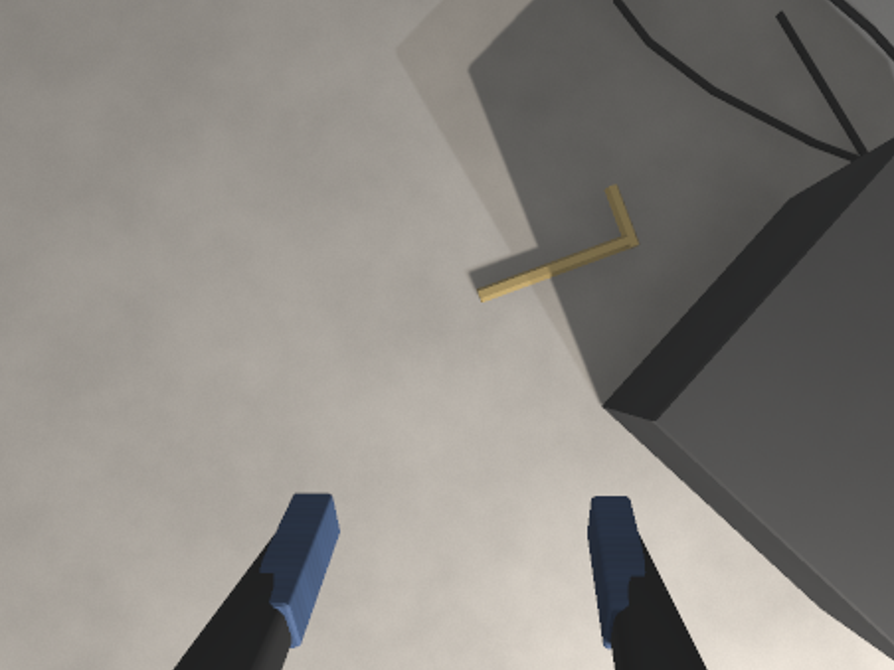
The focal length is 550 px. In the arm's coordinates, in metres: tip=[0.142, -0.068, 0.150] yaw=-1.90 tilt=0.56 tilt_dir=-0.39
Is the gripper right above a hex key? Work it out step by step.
Hex key: at (572, 259)
Where the gripper would land: (475, 452)
Offset right in the picture ≈ 0.038 m
Offset up in the picture ≈ 0.078 m
Picture right, in the arm's axes = (cos(yaw), sin(yaw)) = (cos(-1.90), sin(-1.90)) = (-0.323, -0.946)
Picture up, in the arm's axes = (-sin(yaw), cos(yaw)) = (0.946, -0.323)
Move = offset right × picture right + offset up × picture up = 0.038 × (-0.323, -0.946) + 0.078 × (0.946, -0.323) = (0.062, -0.061) m
New position = tip + move = (0.142, -0.068) + (0.062, -0.061) = (0.204, -0.129) m
Distance to move = √(0.062² + (-0.061)²) = 0.087 m
Lined up (within 0.02 m)? 0.087 ≥ 0.02, so no
